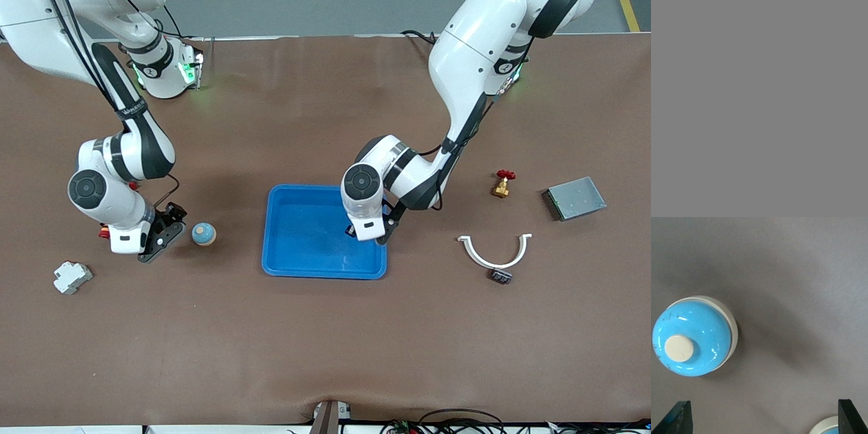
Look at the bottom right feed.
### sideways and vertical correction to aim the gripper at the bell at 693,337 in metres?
0.050 metres left, 0.042 metres up

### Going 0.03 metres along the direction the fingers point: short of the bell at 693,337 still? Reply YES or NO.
NO

